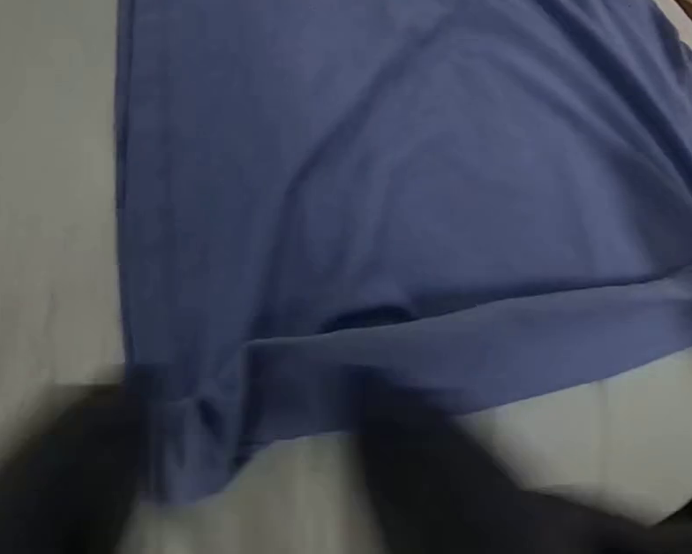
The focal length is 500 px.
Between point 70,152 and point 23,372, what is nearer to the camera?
point 23,372

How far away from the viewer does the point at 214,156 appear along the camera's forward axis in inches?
8.47

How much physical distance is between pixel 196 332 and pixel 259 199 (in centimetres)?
6.6

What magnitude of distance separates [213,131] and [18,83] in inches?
3.97

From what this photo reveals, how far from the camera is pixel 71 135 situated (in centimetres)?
19.5

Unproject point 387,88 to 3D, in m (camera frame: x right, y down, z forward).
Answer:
(0.026, -0.106, 0.273)

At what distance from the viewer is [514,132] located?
0.992 ft

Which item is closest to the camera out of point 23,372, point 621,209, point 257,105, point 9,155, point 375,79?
point 23,372

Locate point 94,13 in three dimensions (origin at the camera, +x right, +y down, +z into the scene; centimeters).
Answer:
(-13.5, -13.9, 22.0)

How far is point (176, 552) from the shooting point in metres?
0.160

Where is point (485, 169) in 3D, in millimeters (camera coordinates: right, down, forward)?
(81, -58, 278)

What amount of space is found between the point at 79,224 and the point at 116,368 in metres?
0.062

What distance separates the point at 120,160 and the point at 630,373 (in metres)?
0.298

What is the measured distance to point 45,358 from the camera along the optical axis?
6.45 inches

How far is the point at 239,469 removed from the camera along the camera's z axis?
0.581ft

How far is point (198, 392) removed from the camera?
177 mm

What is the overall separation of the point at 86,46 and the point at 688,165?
1.473ft

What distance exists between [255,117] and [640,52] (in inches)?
15.59

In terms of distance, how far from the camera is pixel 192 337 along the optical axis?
0.603 feet

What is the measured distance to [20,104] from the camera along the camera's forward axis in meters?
0.188

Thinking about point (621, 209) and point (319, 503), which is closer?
point (319, 503)

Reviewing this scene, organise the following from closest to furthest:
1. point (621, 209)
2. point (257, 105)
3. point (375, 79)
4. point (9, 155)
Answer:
point (9, 155)
point (257, 105)
point (375, 79)
point (621, 209)

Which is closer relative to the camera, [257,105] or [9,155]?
[9,155]
